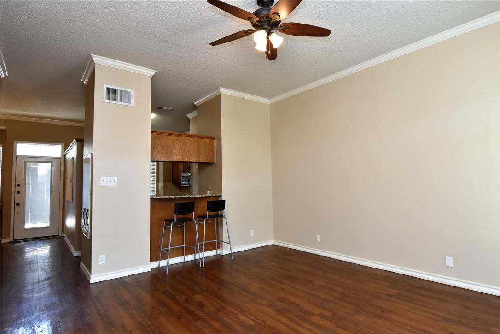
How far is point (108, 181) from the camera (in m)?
3.533
